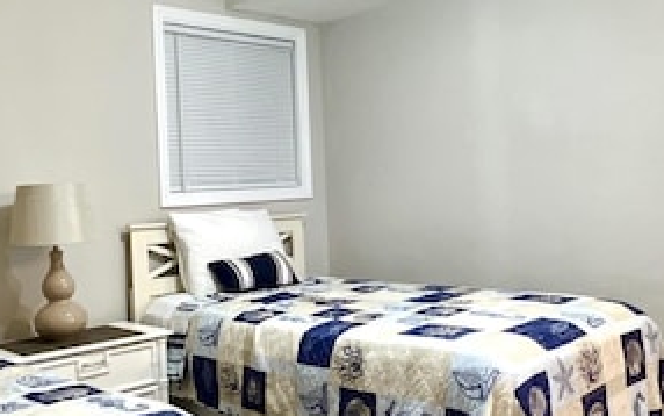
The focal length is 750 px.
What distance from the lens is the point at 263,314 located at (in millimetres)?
2777

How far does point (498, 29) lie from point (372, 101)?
82cm

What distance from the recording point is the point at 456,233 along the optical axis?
3.71 meters

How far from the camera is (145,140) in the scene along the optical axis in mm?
3514

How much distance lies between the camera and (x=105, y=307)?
333cm

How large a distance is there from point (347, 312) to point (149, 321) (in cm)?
102

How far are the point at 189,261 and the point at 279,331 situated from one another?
927mm

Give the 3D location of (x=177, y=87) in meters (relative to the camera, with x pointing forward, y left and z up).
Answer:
(3.70, 0.76, 0.58)

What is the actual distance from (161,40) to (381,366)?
210 centimetres

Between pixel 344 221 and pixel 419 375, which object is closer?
pixel 419 375

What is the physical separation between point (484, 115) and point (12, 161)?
2099 mm

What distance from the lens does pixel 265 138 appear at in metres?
4.12

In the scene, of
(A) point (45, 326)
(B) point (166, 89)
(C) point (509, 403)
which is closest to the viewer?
(C) point (509, 403)

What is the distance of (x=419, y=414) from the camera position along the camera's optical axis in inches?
82.9

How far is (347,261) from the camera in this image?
14.0 feet

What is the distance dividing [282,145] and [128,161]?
1.01 m

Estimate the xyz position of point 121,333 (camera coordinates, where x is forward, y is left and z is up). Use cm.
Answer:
(294, 84, -51)

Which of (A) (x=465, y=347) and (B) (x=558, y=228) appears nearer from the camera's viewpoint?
(A) (x=465, y=347)

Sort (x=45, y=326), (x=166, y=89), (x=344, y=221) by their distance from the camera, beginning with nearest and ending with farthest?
(x=45, y=326) → (x=166, y=89) → (x=344, y=221)

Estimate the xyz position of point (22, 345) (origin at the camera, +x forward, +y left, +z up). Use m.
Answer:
(2.81, 1.19, -0.53)

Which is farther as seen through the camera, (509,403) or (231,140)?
(231,140)

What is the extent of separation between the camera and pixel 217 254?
11.2 ft

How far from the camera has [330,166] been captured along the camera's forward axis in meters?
4.34
